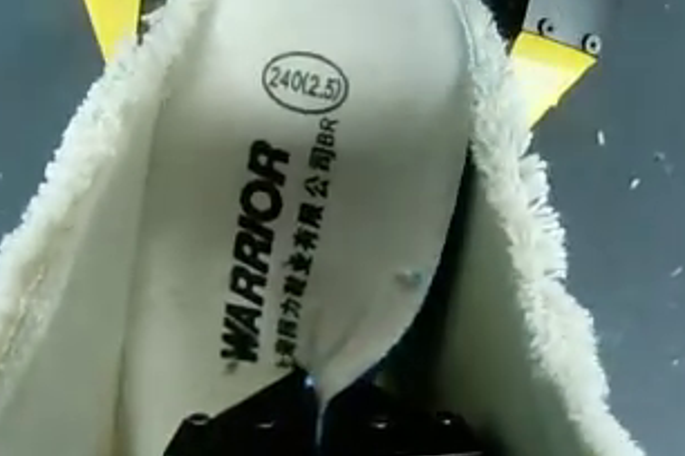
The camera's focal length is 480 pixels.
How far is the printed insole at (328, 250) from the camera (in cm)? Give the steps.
Physical size ≈ 6.2 cm
Opposite edges: (142, 225), (435, 265)
Size in the image = √((435 − 142)² + (265 − 225)²) = 296 px
Depth = focal length × physical size / size in the image = 480 × 6.2 / 296 = 10.1 cm
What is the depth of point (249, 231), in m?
0.095
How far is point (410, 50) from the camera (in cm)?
8.9
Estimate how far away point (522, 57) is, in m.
0.089
